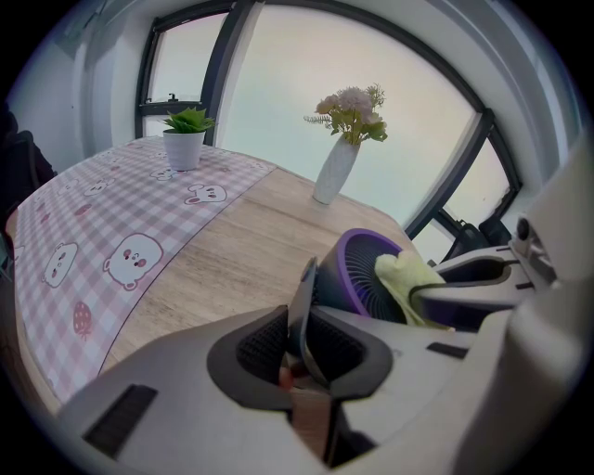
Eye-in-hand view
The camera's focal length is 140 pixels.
distance from camera to the cloth at 408,276:
9.8 centimeters
distance from camera to point 405,185:
79.5 centimeters
distance from camera to point 369,232:
16.6 centimeters
distance from camera to point 423,269:
9.7 centimeters
distance from camera to point 355,235:
14.9 centimeters
distance from camera to point 276,154:
84.8 centimeters
distance from camera to point 404,229:
97.1 centimeters
Distance (the cloth at 408,276, point 404,229):
117.5 centimeters
